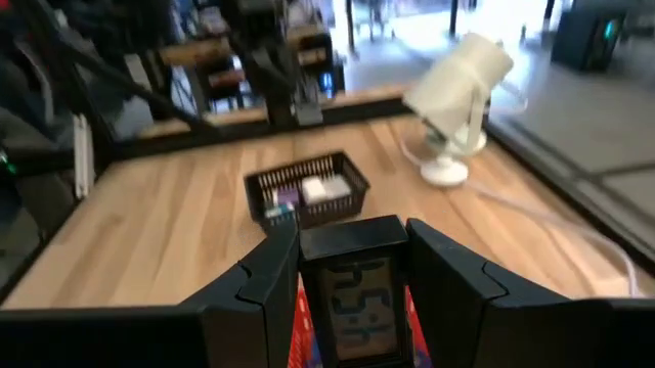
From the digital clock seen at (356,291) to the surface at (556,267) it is 0.359 m.
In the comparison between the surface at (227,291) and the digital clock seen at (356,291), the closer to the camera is the surface at (227,291).
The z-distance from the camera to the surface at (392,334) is 0.105 m.
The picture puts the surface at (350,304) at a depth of 0.100 m.
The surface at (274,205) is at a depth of 0.467 m.
